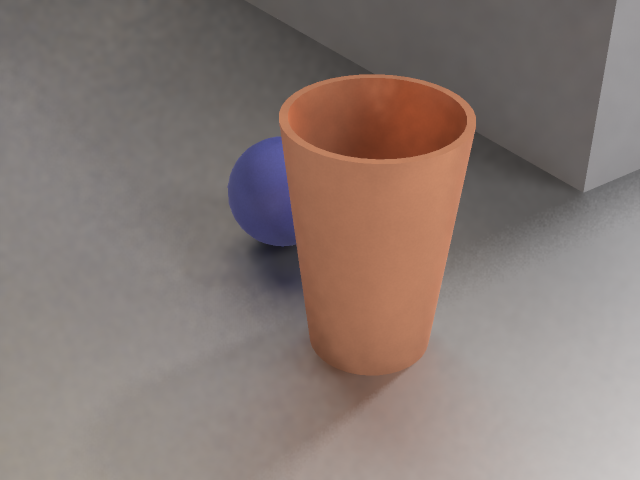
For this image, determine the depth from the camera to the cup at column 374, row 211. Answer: 317 mm
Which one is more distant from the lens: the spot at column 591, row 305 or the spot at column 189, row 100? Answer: The spot at column 189, row 100
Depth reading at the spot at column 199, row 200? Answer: 469 mm
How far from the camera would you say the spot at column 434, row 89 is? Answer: 350 mm
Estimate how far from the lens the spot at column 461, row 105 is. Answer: 339 mm
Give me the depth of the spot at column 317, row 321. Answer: 362 mm
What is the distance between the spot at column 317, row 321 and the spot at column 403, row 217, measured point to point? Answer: 63 mm
